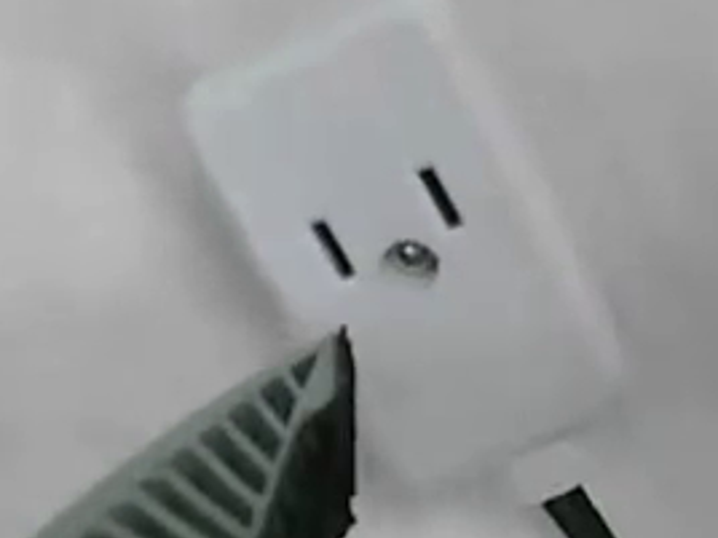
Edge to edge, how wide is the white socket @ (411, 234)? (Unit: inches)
~1.2 in
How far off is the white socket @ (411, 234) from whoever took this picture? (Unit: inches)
~4.9 in
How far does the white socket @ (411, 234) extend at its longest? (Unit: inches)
~2.0 in
